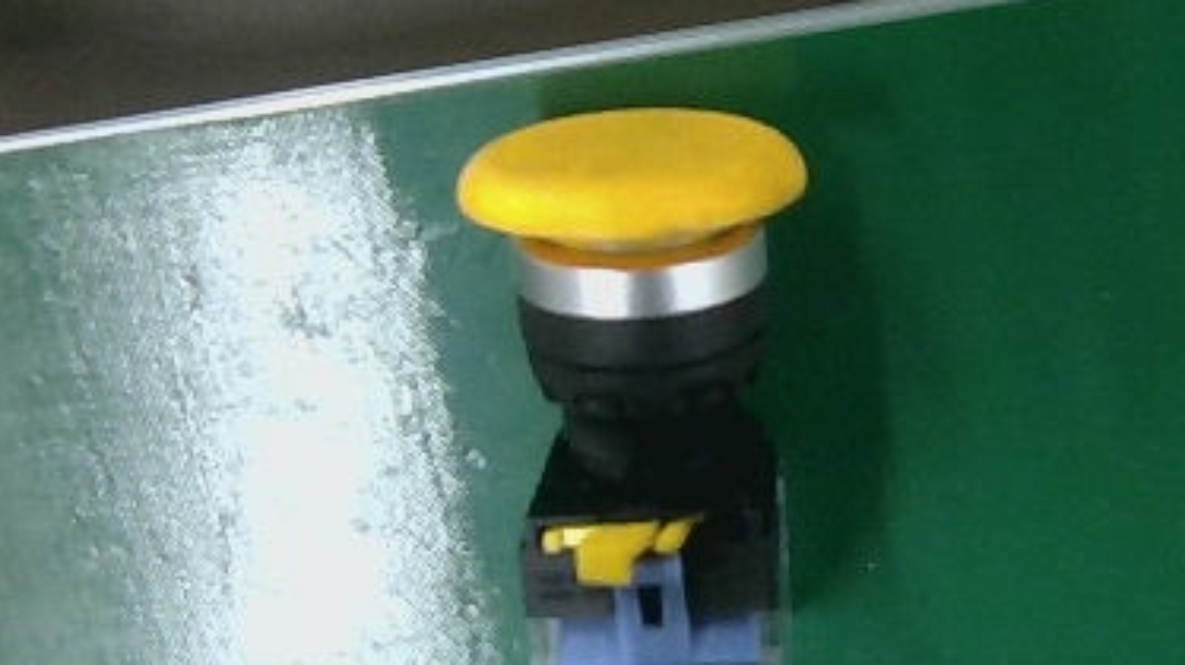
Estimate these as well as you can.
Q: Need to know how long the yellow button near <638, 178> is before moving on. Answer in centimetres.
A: 4.0
